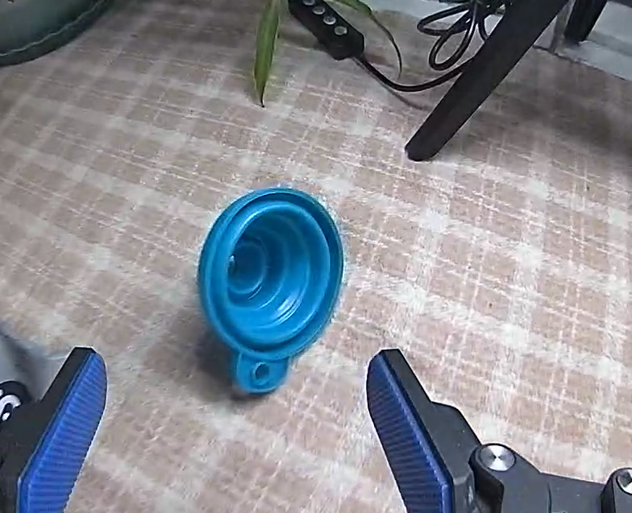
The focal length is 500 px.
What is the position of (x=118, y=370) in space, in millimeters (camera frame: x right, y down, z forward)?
(-82, 50, 196)

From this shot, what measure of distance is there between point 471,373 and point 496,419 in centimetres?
2.2

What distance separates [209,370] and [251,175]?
101mm

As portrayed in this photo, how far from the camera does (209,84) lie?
11.18 inches

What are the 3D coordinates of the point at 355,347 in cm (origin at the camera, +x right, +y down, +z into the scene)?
(1.7, 3.7, 19.8)

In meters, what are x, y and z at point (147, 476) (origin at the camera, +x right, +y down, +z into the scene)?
(-0.063, 0.088, 0.174)

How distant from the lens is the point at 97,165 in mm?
258

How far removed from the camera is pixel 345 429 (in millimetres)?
182

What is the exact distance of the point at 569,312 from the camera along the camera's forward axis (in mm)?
199

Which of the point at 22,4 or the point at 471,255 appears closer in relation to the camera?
the point at 471,255

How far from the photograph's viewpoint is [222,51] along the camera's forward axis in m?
0.30

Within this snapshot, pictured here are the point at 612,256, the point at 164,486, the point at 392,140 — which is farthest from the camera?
the point at 392,140

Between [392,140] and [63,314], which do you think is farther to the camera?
[392,140]

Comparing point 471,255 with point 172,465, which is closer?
point 172,465

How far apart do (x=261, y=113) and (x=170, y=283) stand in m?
0.11

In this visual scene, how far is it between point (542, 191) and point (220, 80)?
0.643 feet

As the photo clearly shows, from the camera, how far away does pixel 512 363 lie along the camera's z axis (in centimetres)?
19.0

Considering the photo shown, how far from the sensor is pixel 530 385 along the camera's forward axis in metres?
0.18

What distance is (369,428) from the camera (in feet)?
0.60

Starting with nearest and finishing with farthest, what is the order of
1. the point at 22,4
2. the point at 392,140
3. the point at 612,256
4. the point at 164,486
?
the point at 164,486
the point at 612,256
the point at 392,140
the point at 22,4

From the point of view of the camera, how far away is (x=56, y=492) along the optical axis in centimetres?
7.2

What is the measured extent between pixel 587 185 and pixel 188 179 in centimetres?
20.9

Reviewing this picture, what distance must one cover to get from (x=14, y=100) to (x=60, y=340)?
20.6cm
